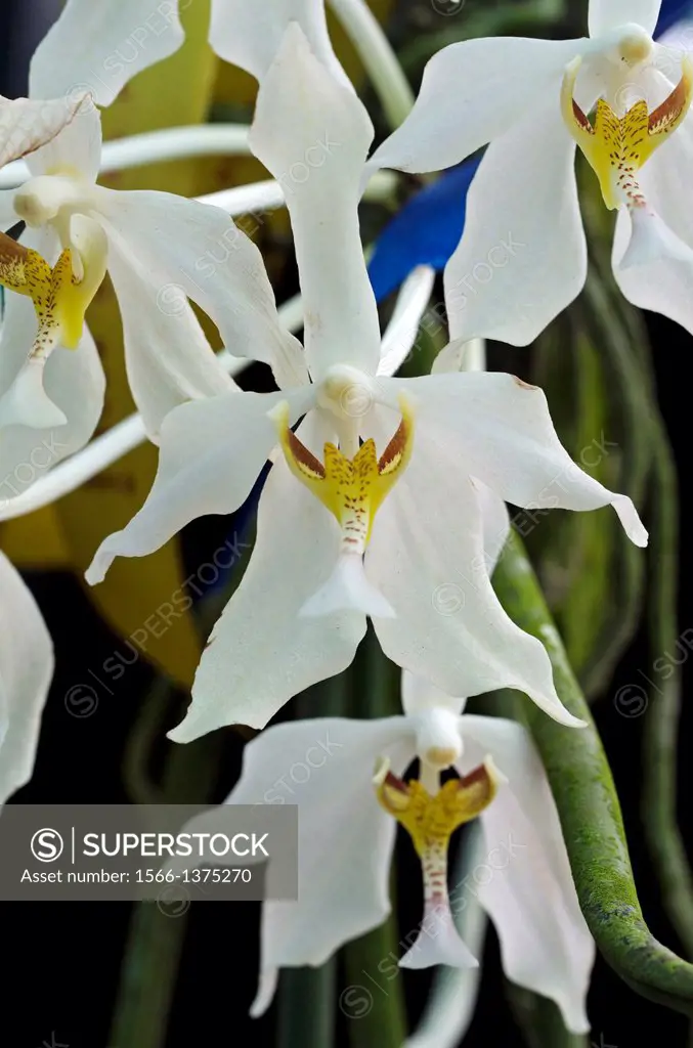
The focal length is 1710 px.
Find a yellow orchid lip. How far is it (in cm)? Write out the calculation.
Location: (434, 848)
Opposite edges: (434, 962), (446, 782)
Apparent size = √((446 - 434)² + (962 - 782)²) = 180 px
True size ≈ 2.0 cm
Distance from the camera = focal length · true size / apparent size = 1710 · 2.0 / 180 = 19.0 cm
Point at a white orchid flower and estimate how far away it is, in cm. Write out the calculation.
Location: (349, 475)
Opposite edges: (297, 30), (391, 658)
Apparent size = √((391 - 297)² + (658 - 30)²) = 635 px
True size ≈ 5.9 cm
Distance from the camera = focal length · true size / apparent size = 1710 · 5.9 / 635 = 15.9 cm
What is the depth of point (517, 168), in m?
0.16
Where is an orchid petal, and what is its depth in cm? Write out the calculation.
Location: (319, 200)
Opposite edges: (292, 27), (348, 362)
Apparent size = √((348 - 292)² + (362 - 27)²) = 340 px
True size ≈ 3.1 cm
Distance from the camera = focal length · true size / apparent size = 1710 · 3.1 / 340 = 15.6 cm
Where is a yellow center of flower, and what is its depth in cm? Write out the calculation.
Location: (348, 476)
Opposite edges: (278, 438), (386, 494)
Apparent size = √((386 - 278)² + (494 - 438)²) = 122 px
True size ≈ 1.1 cm
Distance from the camera = focal length · true size / apparent size = 1710 · 1.1 / 122 = 15.4 cm
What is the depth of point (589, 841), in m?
0.16
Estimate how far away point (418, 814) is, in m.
0.19
